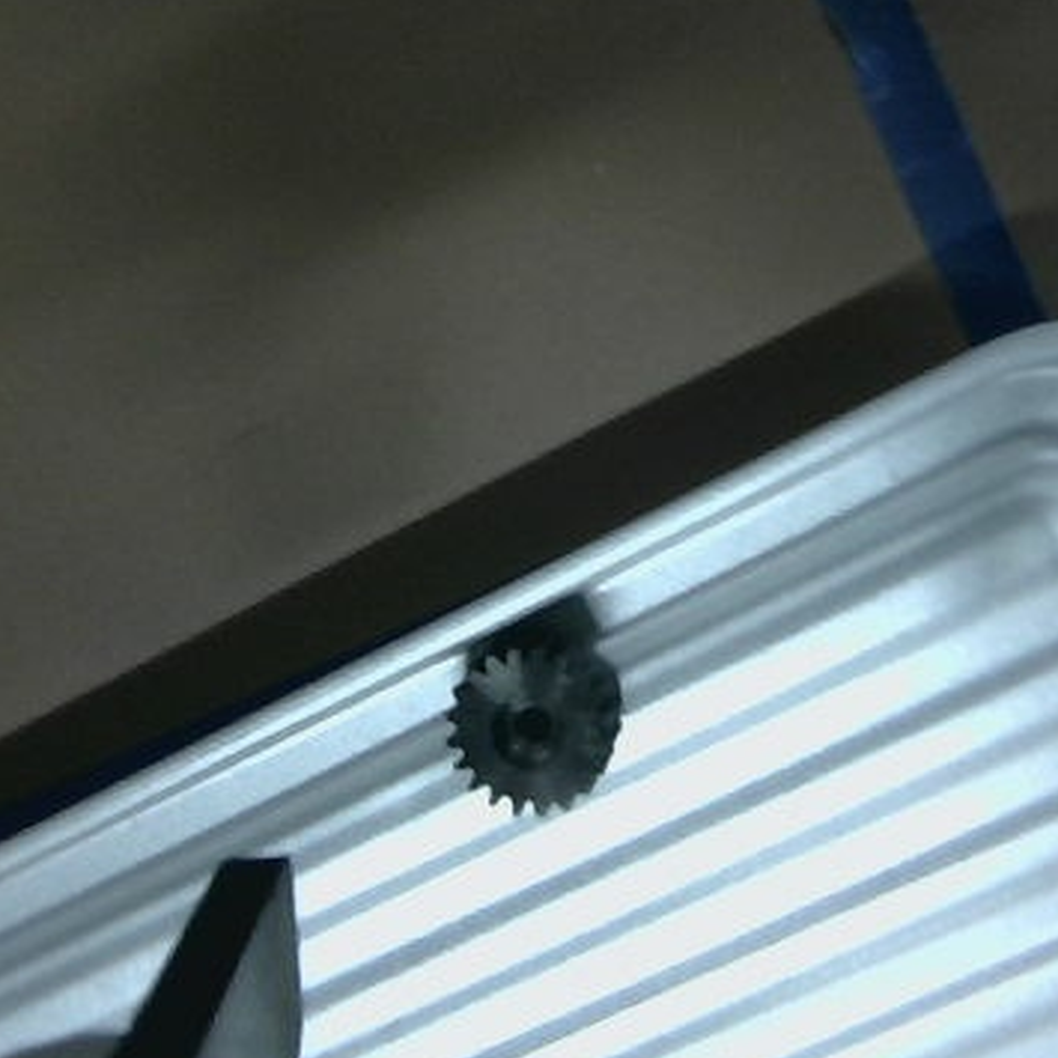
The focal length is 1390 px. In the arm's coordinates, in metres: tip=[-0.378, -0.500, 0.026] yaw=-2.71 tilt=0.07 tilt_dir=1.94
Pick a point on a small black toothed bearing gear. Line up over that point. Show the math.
Small black toothed bearing gear: at (534, 716)
Going straight down, the gripper lands at: (683, 767)
Error right in the image ≈ -0.019 m
Error up in the image ≈ 0.012 m
Image right, in the arm's axes = (cos(yaw), sin(yaw)) = (cos(-2.71), sin(-2.71)) = (-0.908, -0.418)
Image up, in the arm's axes = (-sin(yaw), cos(yaw)) = (0.418, -0.908)
Move = error right × image right + error up × image up = -0.019 × (-0.908, -0.418) + 0.012 × (0.418, -0.908) = (0.022, -0.003) m
Target = tip + move = (-0.378, -0.500) + (0.022, -0.003) = (-0.356, -0.503) m
Distance to move = √(0.022² + (-0.003)²) = 0.022 m
Lined up before the move (within 0.02 m)? 0.022 ≥ 0.02, so no
